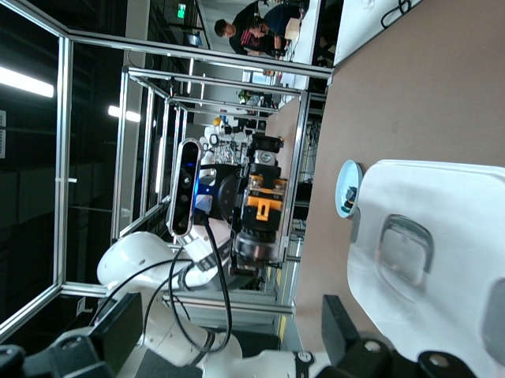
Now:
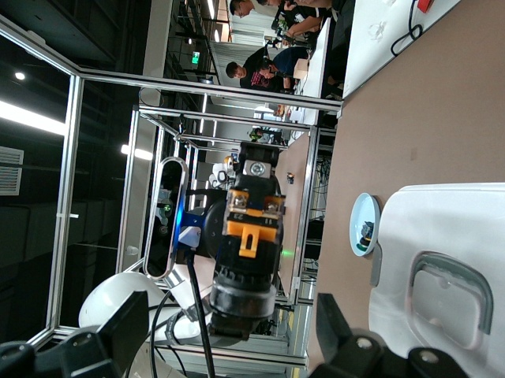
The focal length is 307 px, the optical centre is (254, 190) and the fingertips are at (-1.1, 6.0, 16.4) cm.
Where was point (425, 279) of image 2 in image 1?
[391, 235]
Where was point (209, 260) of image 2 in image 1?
[220, 221]
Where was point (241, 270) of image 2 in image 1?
[257, 229]
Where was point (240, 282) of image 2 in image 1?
[256, 236]
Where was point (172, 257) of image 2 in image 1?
[191, 219]
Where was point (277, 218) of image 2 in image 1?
[281, 194]
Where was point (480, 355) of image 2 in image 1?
[423, 289]
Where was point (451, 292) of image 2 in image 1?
[408, 245]
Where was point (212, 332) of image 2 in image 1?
[233, 272]
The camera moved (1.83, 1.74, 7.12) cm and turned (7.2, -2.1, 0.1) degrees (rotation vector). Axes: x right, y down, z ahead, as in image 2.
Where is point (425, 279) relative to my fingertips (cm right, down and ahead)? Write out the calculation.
In image 1: (391, 235)
Lens distortion: small
Without the rotation = (391, 235) rotated by (-7.2, 2.1, -0.1) degrees = (409, 276)
Shift in x = 409 - 425 = -16 px
Pixels from centre = 409 - 254 = 155 px
Depth = (focal length × move right - pixels from centre × move ahead) / shift = (307 × 1.83 - 155 × 7.12) / (-16) = (561.81 - 1103.6) / (-16) = -541.79 / (-16) = 33.9 cm
Right of the camera ≈ 19.2 cm
Down from the camera ≈ 10.0 cm
Offset = (right, down, depth) - fingertips = (19.2, 10.0, 33.9) - (-1.1, 6.0, 16.4) = (20.3, 4.0, 17.5) cm
Between the fingers? no
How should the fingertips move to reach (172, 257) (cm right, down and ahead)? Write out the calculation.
In image 1: (191, 219)
Lens distortion: small
Without the rotation = (191, 219) rotated by (-7.2, 2.1, -0.1) degrees = (202, 258)
Shift in x = 202 - 172 = 30 px
Pixels from centre = 202 - 254 = -52 px
Depth = (focal length × move right - pixels from centre × move ahead) / shift = (307 × 1.83 - (-52) × 7.12) / 30 = (561.81 - (-370.24)) / 30 = 932.05 / 30 = 31.1 cm
Right of the camera = (x - centre x) × depth / focal length = (172 - 254) × 31.1 / 307 = -8.3 cm
Down from the camera = (y - centre y) × depth / focal length = (257 - 190) × 31.1 / 307 = 6.8 cm
Offset = (right, down, depth) - fingertips = (-8.3, 6.8, 31.1) - (-1.1, 6.0, 16.4) = (-7.2, 0.8, 14.7) cm
Between the fingers? no
